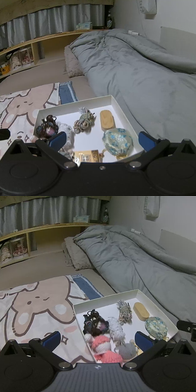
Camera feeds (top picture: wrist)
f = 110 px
What's the camera's distance to the white box near (117, 104)? (Unit: m) Roughly is fine. Reply in plain English. Answer: The depth is 0.42 m.
Let me know the depth of the floral pouch near (117, 141). (Unit: m) Roughly is fine. Reply in plain English. Answer: It's roughly 0.30 m from the lens.
Which is at a greater distance from the camera, the spot at (166, 75) or the spot at (117, 30)? Reply in plain English. Answer: The spot at (117, 30), it's more distant.
What's the depth of the spot at (102, 132) in this frame? (Unit: m) Roughly is fine. Reply in plain English. Answer: 0.37 m, roughly.
